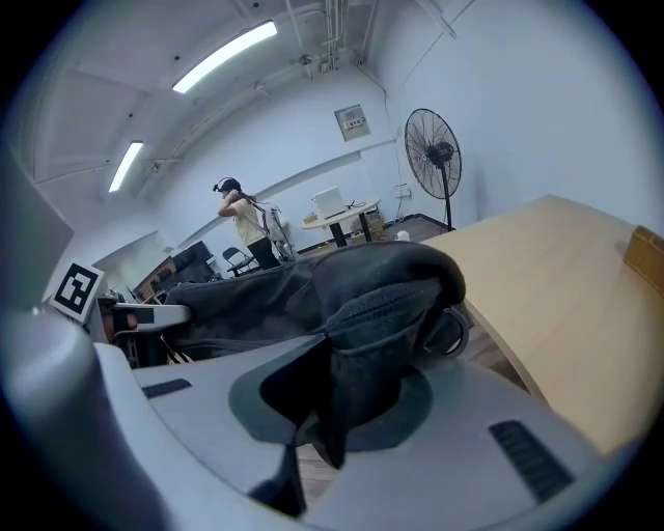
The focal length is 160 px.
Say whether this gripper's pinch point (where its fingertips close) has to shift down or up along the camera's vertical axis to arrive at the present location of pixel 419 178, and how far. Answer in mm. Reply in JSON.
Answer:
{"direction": "up", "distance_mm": 800}

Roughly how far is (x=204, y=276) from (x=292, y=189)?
2087mm

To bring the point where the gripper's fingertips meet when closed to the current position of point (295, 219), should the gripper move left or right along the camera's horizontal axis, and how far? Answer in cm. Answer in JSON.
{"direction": "left", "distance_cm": 77.6}

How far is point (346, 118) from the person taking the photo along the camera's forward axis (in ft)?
6.745

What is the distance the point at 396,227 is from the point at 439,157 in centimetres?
174.6

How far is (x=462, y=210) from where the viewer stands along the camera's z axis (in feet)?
4.900

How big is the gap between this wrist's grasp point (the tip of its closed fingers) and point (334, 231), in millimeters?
1725

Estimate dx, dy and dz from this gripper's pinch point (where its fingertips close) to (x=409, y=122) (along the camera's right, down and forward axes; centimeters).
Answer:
(62.9, -119.8, 86.5)

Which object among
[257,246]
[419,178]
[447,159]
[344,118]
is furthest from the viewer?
[344,118]

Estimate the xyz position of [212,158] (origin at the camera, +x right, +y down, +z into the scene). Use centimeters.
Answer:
(-243.1, -205.8, 232.3)

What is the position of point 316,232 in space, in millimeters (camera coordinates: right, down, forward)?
(-350, -581, 3164)

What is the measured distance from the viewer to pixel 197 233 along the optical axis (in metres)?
3.134

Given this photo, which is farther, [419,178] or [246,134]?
[246,134]

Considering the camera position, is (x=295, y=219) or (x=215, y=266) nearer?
(x=295, y=219)

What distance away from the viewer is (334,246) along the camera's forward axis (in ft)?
9.846

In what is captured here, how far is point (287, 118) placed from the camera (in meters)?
2.066

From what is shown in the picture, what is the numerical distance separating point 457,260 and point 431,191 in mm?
1229

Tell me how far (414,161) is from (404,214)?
1.751 metres

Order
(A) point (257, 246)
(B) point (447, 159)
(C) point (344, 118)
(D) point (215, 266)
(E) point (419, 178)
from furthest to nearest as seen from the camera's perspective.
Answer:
1. (D) point (215, 266)
2. (C) point (344, 118)
3. (A) point (257, 246)
4. (E) point (419, 178)
5. (B) point (447, 159)

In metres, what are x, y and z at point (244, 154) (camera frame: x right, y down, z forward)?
(-1.660, -1.985, 2.339)

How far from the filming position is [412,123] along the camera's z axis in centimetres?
96.6

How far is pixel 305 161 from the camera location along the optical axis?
243.7 centimetres

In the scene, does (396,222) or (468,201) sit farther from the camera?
(396,222)

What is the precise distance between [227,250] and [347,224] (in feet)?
8.441

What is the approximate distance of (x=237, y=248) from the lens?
329.5 cm

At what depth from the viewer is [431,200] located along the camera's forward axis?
2.104m

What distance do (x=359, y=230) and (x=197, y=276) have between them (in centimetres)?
252.8
